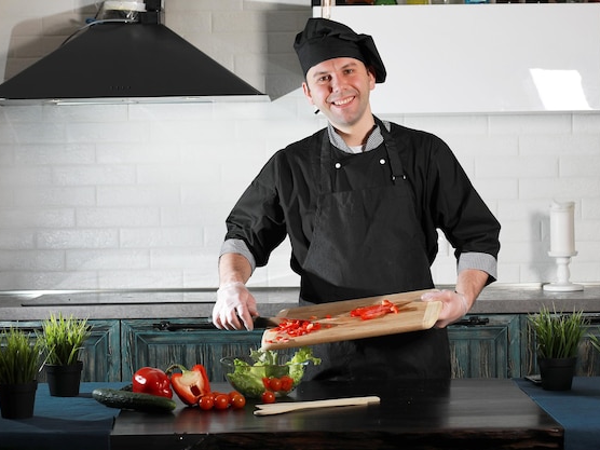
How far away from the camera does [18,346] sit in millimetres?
2798

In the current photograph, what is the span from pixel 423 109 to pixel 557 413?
2.38 metres

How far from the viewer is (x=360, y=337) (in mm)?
3006

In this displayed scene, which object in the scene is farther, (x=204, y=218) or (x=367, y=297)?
(x=204, y=218)

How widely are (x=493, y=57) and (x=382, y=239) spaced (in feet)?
5.58

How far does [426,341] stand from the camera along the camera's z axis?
131 inches

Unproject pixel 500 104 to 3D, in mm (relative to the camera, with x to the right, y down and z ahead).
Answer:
(907, -548, 4837)

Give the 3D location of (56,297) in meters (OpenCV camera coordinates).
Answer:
(-1.17, 0.35, 5.17)

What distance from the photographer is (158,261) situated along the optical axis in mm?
5372

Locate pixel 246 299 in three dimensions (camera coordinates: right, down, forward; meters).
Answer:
(-0.16, 0.22, 3.13)

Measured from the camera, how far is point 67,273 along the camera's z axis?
5.37 meters

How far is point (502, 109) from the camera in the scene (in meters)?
4.83

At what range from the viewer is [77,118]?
5.34 m

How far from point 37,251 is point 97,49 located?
1.13 m

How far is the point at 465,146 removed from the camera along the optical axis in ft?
17.3

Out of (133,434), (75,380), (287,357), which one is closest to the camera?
(133,434)

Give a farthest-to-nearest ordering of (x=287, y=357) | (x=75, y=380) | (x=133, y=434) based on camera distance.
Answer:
(x=287, y=357) > (x=75, y=380) > (x=133, y=434)

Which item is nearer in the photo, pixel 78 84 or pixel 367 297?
pixel 367 297

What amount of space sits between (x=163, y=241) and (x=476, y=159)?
1.61m

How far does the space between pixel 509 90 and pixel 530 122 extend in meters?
0.50

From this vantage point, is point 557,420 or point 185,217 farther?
point 185,217

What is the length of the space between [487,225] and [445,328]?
357 mm

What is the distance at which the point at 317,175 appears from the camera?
3544 mm
